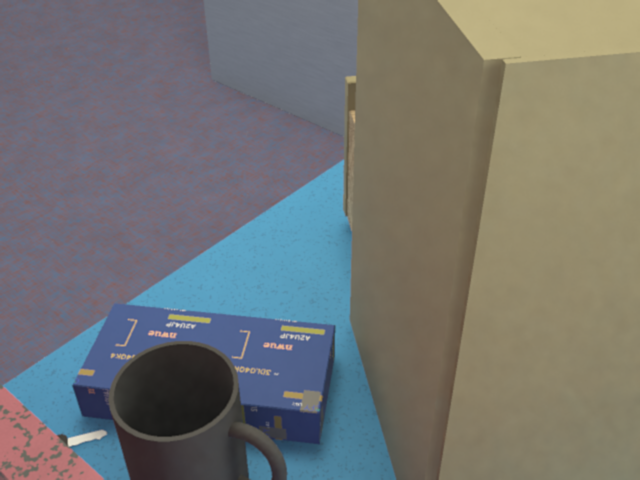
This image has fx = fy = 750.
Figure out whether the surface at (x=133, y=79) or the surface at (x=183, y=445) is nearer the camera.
surface at (x=183, y=445)

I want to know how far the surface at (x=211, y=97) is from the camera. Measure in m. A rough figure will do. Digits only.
2.3

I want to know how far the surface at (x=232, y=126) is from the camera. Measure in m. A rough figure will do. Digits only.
2.1

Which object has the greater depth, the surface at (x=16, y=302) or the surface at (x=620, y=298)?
surface at (x=16, y=302)

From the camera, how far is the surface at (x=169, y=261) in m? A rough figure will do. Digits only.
1.7

